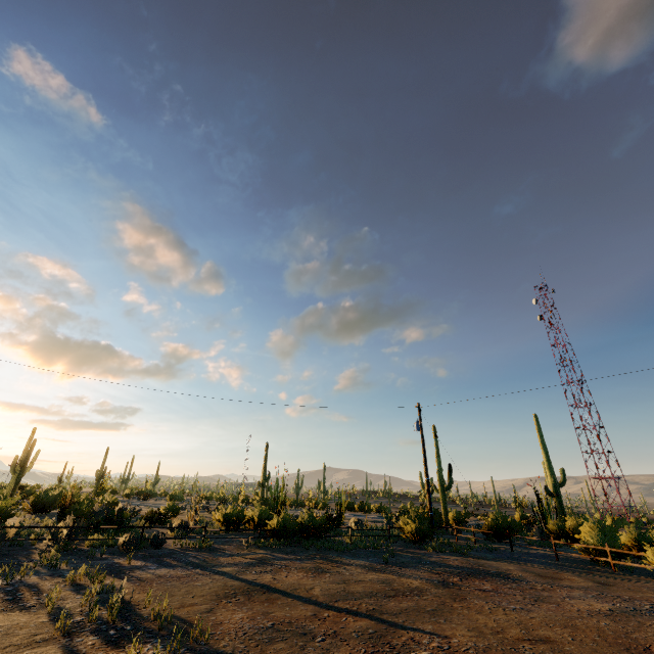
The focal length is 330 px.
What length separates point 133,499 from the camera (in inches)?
2362

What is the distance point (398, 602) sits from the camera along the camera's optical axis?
829cm

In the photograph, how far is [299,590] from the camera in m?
9.12

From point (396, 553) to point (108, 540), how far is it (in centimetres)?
1348

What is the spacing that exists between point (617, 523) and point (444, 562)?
61.2 m

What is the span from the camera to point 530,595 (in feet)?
30.2

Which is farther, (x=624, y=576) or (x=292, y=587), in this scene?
(x=624, y=576)

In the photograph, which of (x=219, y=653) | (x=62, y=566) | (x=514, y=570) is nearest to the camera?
(x=219, y=653)

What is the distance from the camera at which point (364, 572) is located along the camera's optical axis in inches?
460

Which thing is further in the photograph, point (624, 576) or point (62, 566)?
point (624, 576)

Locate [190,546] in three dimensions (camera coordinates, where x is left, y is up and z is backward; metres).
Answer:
(6.18, -9.92, -14.80)

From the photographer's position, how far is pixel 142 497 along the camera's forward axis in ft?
211

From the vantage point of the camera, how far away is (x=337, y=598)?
27.8 ft

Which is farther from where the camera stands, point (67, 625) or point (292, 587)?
point (292, 587)

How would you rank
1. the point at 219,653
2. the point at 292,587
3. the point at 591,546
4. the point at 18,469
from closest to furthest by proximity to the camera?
the point at 219,653 → the point at 292,587 → the point at 591,546 → the point at 18,469

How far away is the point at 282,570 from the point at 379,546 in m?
8.45

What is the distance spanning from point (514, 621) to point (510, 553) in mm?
13706

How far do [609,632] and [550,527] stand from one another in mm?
21752

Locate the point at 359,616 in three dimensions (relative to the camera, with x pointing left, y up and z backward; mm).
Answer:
(-705, -6343, -7160)

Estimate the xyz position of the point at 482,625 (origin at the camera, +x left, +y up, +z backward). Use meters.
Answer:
(-3.24, -6.21, -6.79)

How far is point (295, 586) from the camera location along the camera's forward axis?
31.2 ft

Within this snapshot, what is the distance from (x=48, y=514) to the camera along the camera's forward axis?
27.5 metres

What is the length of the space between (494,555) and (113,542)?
18374mm
